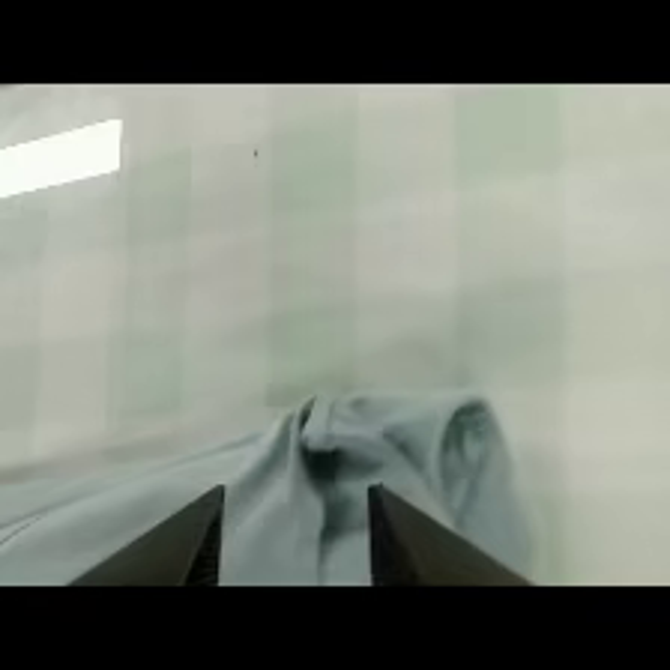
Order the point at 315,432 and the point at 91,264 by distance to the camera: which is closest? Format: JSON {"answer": "point at 315,432"}
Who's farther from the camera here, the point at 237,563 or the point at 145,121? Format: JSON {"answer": "point at 145,121"}
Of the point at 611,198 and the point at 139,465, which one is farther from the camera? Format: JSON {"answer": "point at 139,465"}
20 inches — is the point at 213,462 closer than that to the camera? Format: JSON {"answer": true}
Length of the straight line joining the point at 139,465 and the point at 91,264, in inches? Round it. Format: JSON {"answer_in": 4}
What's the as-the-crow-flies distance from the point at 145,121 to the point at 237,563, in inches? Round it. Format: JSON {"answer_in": 8}
